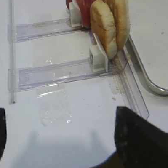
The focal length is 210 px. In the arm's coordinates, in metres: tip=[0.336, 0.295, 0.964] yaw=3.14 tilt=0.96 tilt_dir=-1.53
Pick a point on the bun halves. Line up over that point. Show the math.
Bun halves: at (109, 20)
Where the gripper would land: (67, 167)
Offset right in the picture ≈ 0.061 m
Offset up in the picture ≈ 0.159 m
Picture right, in the arm's axes = (cos(yaw), sin(yaw)) = (cos(3.14), sin(3.14)) = (-1.000, 0.002)
Picture up, in the arm's axes = (-sin(yaw), cos(yaw)) = (-0.002, -1.000)
Move = offset right * picture right + offset up * picture up = 0.061 * (-1.000, 0.002) + 0.159 * (-0.002, -1.000) = (-0.061, -0.159) m
New position = tip + move = (0.336, 0.295) + (-0.061, -0.159) = (0.275, 0.136) m
Distance to move = sqrt((-0.061)^2 + (-0.159)^2) = 0.170 m
Lined up to begin with (within 0.02 m)? 0.170 >= 0.02, so no
